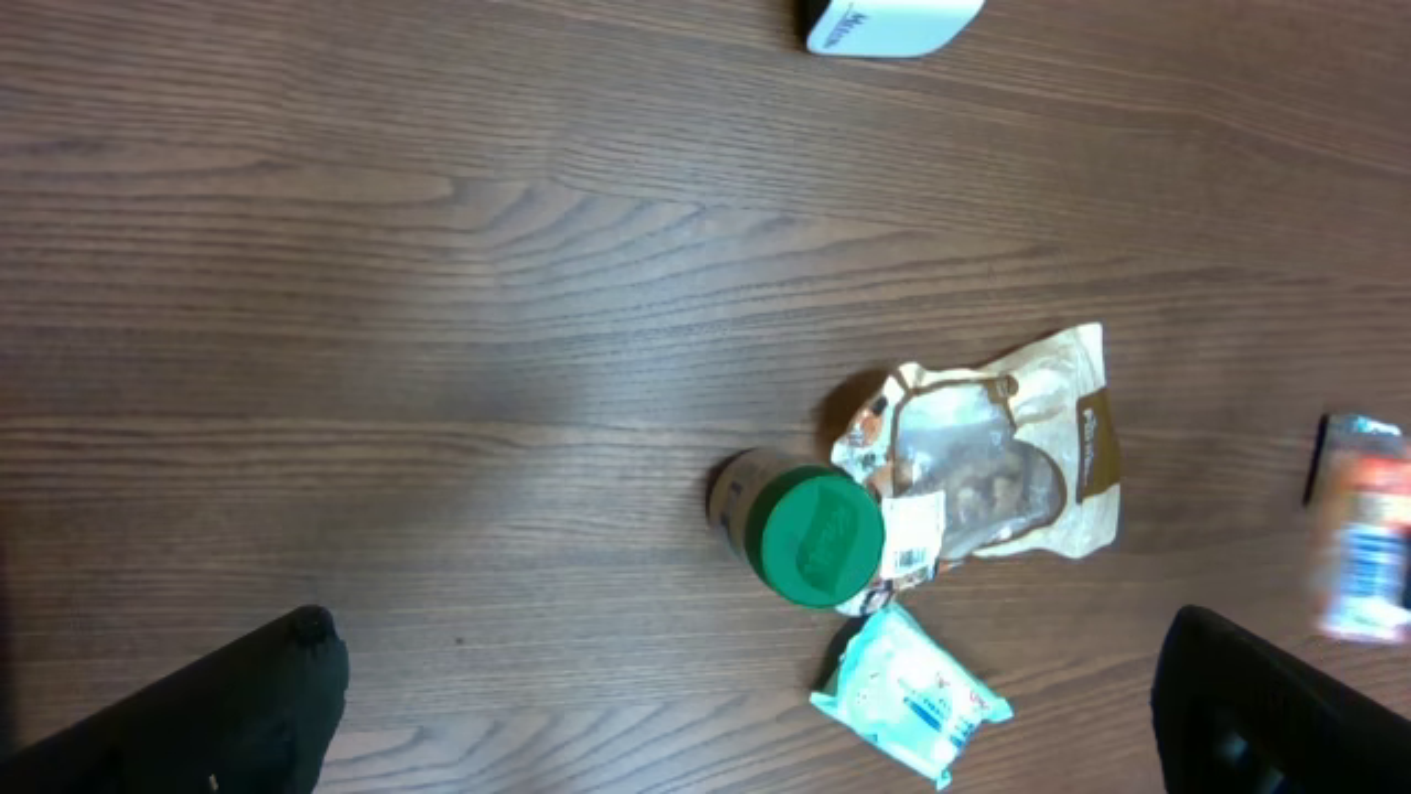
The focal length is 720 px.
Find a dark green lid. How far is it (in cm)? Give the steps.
Pixel: (816, 537)
Endpoints: (754, 506), (876, 567)
Apparent size = sqrt((876 - 754)^2 + (567 - 506)^2) = 136 px
Physical size: about 6.7 cm
Distance from the camera = focal length * physical size / apparent size = 720 * 6.7 / 136 = 35.5 cm
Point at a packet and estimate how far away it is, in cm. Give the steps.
Pixel: (905, 695)
Endpoints: (872, 742), (949, 657)
Apparent size = sqrt((949 - 872)^2 + (742 - 657)^2) = 115 px
Physical size: about 7.0 cm
Distance from the camera = focal length * physical size / apparent size = 720 * 7.0 / 115 = 43.8 cm
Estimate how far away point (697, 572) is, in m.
0.411
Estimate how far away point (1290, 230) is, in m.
0.530
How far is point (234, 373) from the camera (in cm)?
33.5
